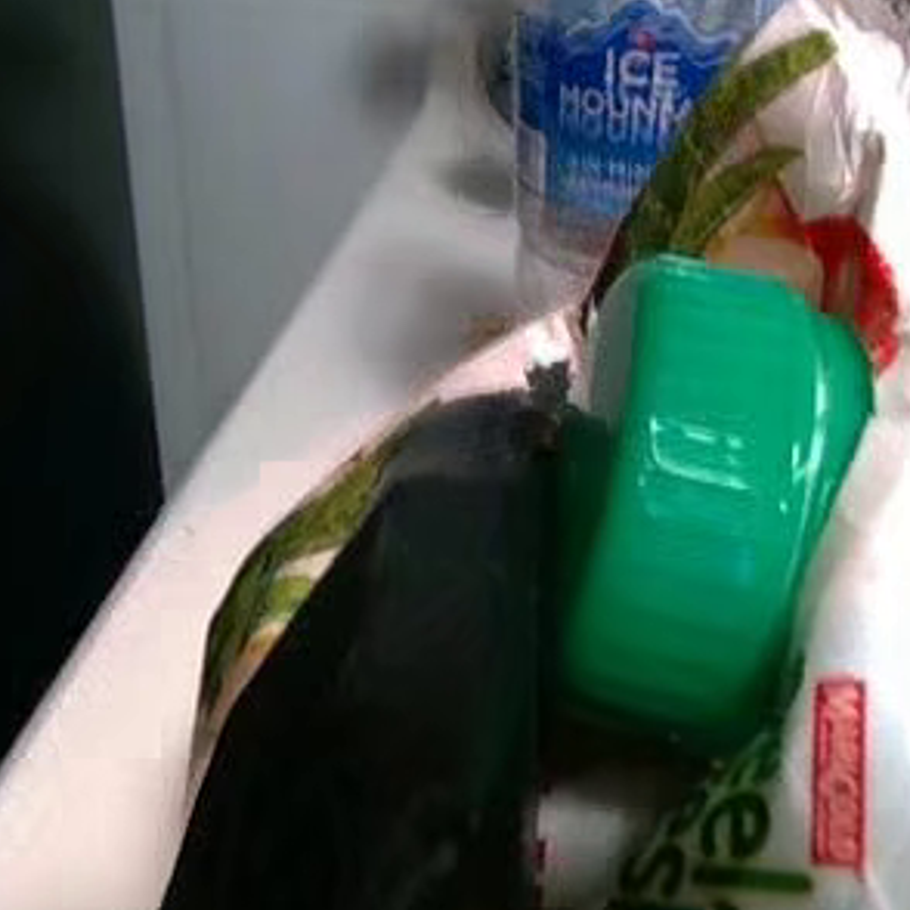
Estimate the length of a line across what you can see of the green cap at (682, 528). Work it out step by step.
Actual size ≈ 2.6 cm
Endpoints: (624, 721), (760, 276)
Apparent size = √((760 - 624)² + (721 - 276)²) = 465 px
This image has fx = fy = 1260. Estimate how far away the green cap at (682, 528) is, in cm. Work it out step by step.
Depth = focal length × actual size / apparent size = 1260 × 2.6 / 465 = 7.0 cm
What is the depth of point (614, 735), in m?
0.073
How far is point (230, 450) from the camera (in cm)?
33.6
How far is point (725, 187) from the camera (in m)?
0.091
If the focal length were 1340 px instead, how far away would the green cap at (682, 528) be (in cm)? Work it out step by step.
Depth = focal length × actual size / apparent size = 1340 × 2.6 / 465 = 7.5 cm
